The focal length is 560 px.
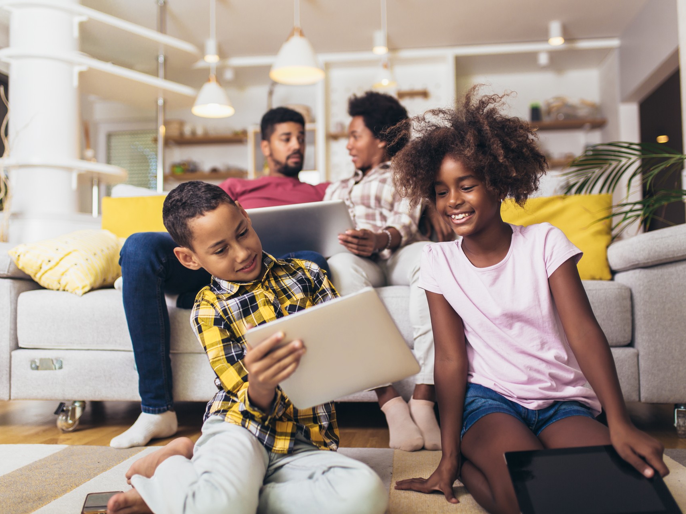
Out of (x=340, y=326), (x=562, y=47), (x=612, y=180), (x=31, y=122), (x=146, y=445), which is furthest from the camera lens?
(x=562, y=47)

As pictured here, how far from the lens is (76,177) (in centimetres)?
324

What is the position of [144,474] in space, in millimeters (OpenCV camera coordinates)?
(-359, 393, 995)

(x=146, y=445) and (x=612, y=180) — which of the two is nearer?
(x=146, y=445)

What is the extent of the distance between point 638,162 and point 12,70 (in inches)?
188

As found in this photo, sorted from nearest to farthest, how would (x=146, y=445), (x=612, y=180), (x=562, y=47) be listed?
(x=146, y=445) < (x=612, y=180) < (x=562, y=47)

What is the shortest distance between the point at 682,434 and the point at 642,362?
0.20 m

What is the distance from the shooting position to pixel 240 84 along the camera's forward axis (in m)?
5.56

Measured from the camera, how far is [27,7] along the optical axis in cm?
316

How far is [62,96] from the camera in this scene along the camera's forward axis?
3.21 meters

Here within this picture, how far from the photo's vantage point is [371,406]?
2.02m

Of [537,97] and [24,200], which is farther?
[537,97]

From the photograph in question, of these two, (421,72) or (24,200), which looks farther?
(421,72)

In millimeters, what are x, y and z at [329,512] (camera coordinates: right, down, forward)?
(-20, 380, 824)

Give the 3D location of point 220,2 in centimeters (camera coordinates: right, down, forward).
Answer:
(-90, -187, 405)

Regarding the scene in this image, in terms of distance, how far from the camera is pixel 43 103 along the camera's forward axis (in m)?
3.15

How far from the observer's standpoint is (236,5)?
4.10 metres

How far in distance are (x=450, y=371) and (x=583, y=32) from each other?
176 inches

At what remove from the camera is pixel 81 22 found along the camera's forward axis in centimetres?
340

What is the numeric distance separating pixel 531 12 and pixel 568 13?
29 centimetres

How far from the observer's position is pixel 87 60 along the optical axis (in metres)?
3.22

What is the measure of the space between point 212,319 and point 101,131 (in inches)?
215

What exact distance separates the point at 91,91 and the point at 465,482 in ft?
11.8
